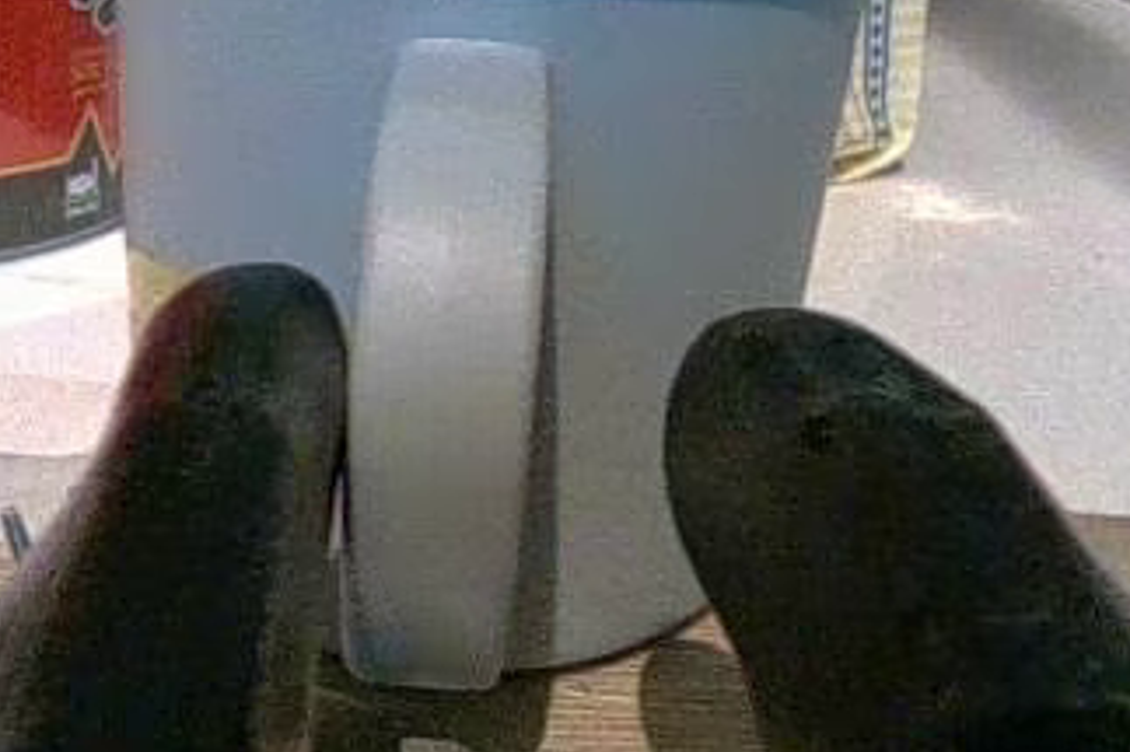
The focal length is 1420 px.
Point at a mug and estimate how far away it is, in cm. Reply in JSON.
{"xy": [495, 64], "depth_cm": 12.4}
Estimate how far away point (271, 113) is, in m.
0.139
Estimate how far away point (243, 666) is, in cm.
6.3
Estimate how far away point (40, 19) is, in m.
0.228
